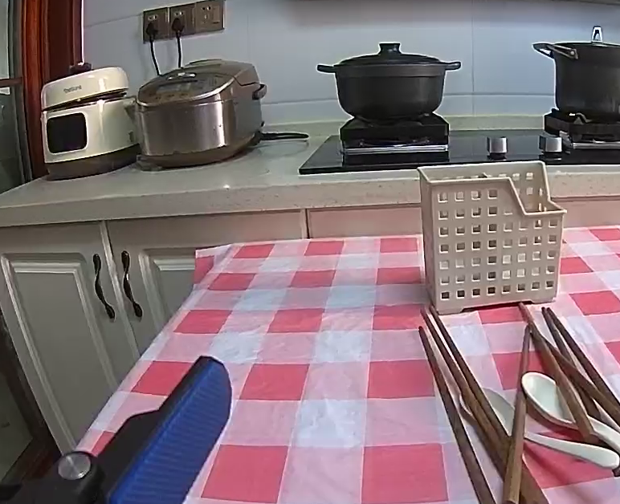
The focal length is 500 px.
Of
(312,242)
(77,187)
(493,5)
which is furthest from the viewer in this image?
(493,5)

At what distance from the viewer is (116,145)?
1104 millimetres

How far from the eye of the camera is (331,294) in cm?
60.3

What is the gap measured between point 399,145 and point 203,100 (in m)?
0.411

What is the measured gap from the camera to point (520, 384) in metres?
0.361

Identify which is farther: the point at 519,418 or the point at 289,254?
the point at 289,254

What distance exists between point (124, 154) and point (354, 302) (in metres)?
0.801

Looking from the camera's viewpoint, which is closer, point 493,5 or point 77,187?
point 77,187

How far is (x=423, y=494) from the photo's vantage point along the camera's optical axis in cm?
29.3

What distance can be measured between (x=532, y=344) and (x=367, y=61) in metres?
0.687

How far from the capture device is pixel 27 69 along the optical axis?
123.6 cm

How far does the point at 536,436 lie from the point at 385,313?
25.0 centimetres

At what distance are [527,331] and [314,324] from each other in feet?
0.735

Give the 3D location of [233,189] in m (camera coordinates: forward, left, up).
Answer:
(0.789, 0.125, 0.098)

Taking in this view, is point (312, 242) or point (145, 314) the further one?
point (145, 314)

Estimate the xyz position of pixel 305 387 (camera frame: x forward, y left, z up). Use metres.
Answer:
(0.429, 0.007, -0.119)

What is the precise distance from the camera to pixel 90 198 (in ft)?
2.804

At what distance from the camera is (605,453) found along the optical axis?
0.895ft

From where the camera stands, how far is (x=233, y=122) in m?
1.040

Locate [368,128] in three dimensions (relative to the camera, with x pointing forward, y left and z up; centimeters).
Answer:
(95.2, -11.0, 24.3)

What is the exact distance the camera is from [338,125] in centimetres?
130.0

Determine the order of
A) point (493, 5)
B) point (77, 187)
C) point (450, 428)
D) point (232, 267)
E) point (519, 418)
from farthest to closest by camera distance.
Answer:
1. point (493, 5)
2. point (77, 187)
3. point (232, 267)
4. point (450, 428)
5. point (519, 418)

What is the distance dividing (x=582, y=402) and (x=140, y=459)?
36.4 centimetres
